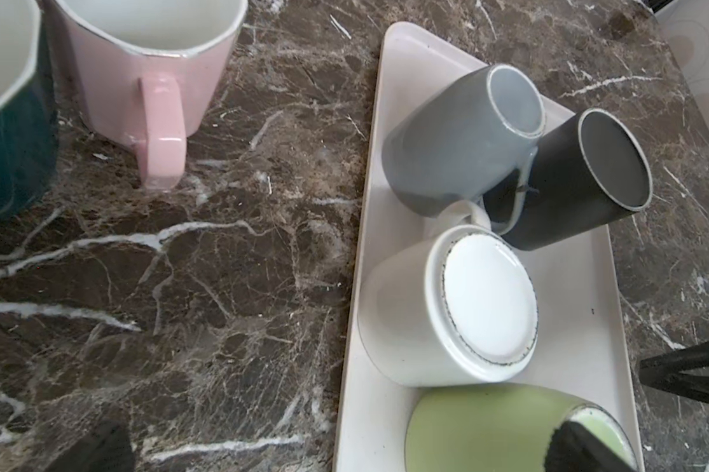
Q: Hey, how wide's the grey mug @ (469, 134)? No need to be exact.
A: around 0.07m
Q: Determine whether the black mug @ (584, 182) or the tray is closer to the camera.
A: the black mug
